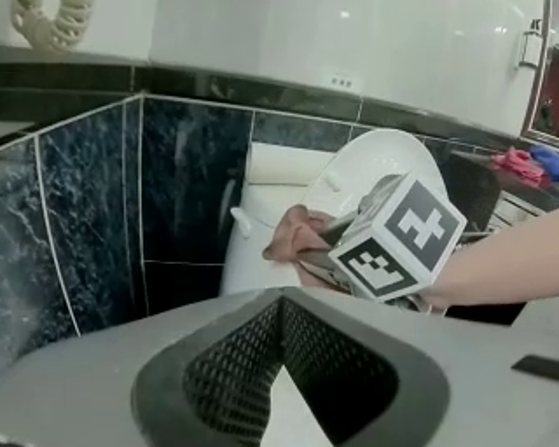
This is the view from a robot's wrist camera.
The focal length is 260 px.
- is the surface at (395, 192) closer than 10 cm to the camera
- no
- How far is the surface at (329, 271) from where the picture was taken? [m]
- 0.298 m
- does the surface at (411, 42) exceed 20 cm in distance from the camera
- yes
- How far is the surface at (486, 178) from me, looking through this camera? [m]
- 0.577 m
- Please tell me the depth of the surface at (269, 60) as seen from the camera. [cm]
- 45.0 cm
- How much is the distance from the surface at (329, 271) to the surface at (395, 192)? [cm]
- 13.6 cm
